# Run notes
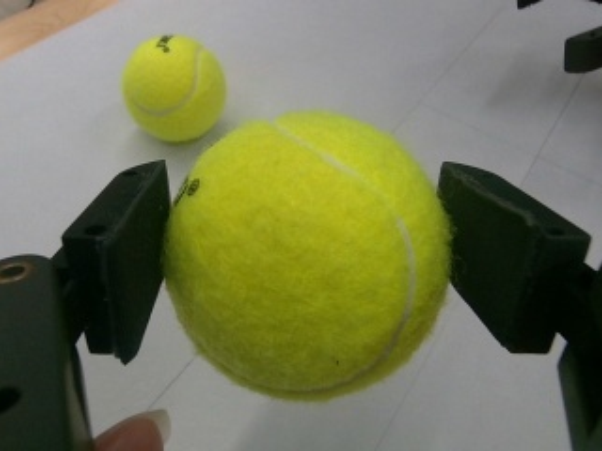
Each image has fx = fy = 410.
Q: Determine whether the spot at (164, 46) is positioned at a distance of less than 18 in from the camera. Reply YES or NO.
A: YES
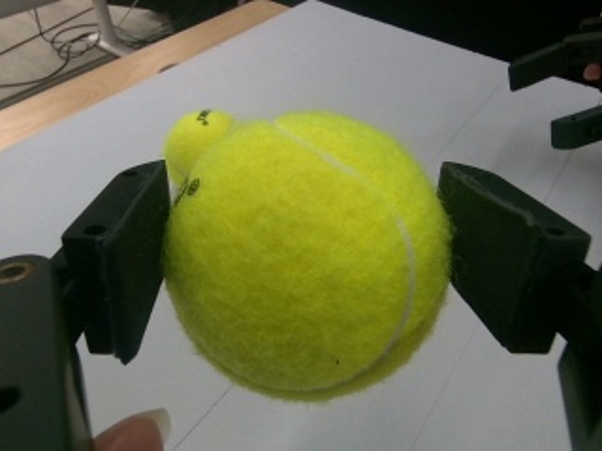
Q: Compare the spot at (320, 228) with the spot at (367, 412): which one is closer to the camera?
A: Closer: the spot at (320, 228)
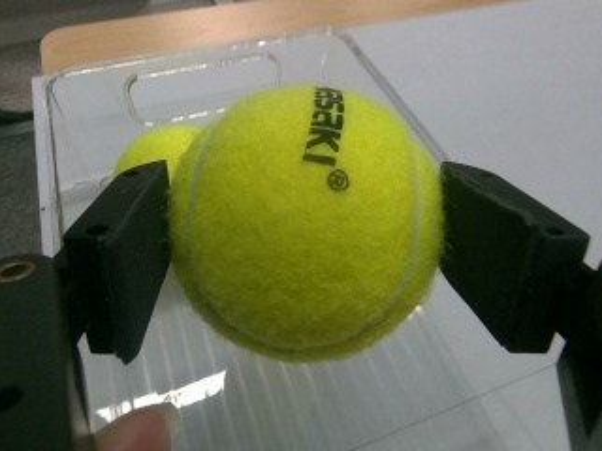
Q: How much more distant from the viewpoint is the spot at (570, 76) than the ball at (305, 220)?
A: It's 10.5 in farther away.
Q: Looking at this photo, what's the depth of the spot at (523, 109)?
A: 12.7 in.
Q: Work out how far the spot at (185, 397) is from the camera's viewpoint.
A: Maybe 7.0 in.
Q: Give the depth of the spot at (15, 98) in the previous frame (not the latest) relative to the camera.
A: The camera is 62.2 in from the spot at (15, 98) in the previous frame (not the latest).
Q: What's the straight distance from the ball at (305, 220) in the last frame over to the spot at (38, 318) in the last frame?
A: Best guess: 2.0 in.
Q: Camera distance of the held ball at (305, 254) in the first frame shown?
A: About 3.2 in from the camera.
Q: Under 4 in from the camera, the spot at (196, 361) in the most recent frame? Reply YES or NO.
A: NO
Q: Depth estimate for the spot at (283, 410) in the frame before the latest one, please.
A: I'd say 8.5 in.
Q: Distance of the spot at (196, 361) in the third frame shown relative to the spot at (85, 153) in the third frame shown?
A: Approximately 6.3 in.
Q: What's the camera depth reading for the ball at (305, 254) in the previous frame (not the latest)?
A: About 3.3 in from the camera.
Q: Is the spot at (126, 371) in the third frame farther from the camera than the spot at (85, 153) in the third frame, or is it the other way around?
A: My answer is the spot at (85, 153) in the third frame.
